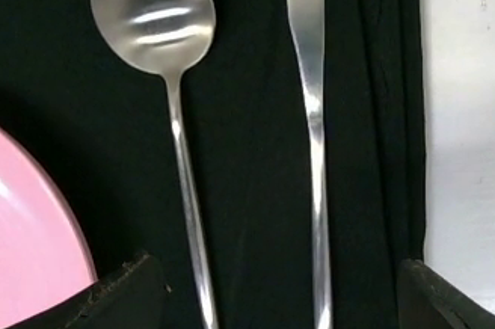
The horizontal offset in the image from the tool tip to the spoon is 0.05 m to the left.
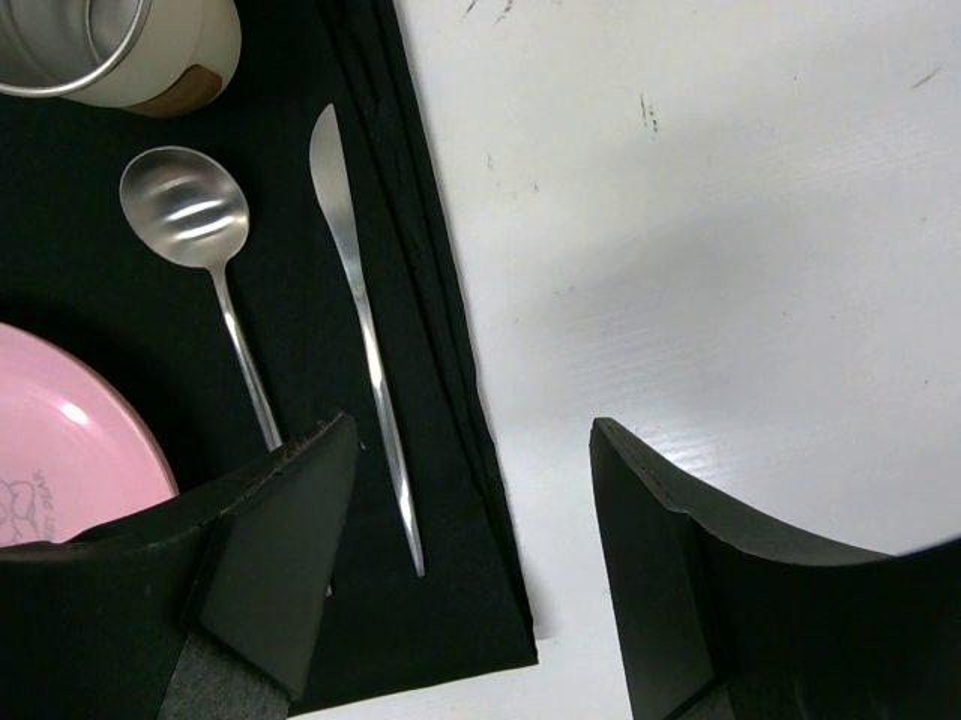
The horizontal offset in the image from the tool tip to the spoon at column 185, row 206 is 0.12 m to the left.
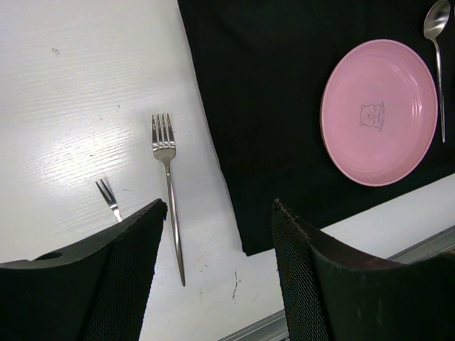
The horizontal offset in the image from the tool tip to the placemat at column 266, row 55 is 0.05 m to the right.
